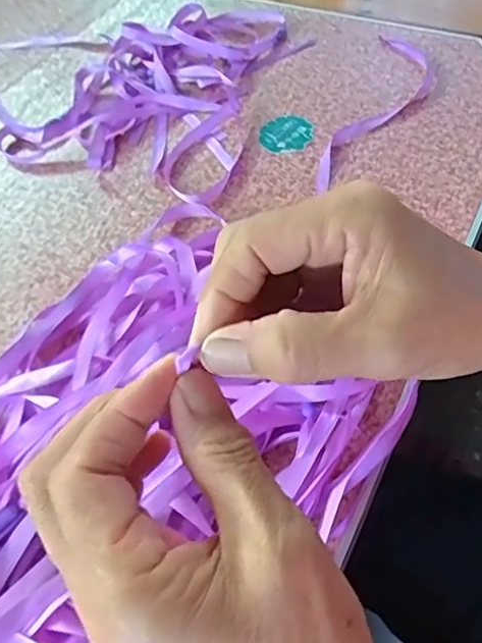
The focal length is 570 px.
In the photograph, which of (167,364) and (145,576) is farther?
(167,364)

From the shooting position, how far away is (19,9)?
26.56 inches

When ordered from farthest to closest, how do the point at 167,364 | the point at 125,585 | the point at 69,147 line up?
the point at 69,147
the point at 167,364
the point at 125,585

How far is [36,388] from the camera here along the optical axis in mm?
371

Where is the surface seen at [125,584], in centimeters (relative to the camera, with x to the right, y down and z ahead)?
(-2.8, 6.9, 17.0)

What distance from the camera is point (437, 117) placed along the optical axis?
1.441ft

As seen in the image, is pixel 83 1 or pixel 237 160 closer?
pixel 237 160

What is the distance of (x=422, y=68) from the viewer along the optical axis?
1.555 feet

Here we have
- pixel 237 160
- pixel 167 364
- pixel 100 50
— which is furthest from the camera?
pixel 100 50

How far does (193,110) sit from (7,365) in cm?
26.4

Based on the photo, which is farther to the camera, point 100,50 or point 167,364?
point 100,50

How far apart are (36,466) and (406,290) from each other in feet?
0.425

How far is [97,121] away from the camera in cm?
50.9

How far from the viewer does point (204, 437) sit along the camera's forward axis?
0.193m

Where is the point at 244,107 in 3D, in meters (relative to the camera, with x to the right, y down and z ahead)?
(0.007, -0.190, 0.499)

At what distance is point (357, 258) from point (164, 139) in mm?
352

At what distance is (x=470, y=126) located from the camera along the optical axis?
16.76 inches

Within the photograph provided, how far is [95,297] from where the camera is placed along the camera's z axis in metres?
0.421

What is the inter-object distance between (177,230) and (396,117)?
0.661ft

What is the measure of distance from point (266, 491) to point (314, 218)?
0.294 ft

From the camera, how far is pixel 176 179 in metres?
0.472

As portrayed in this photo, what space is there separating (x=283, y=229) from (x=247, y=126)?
32.3cm

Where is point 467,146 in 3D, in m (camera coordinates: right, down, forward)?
(0.180, -0.139, 0.415)
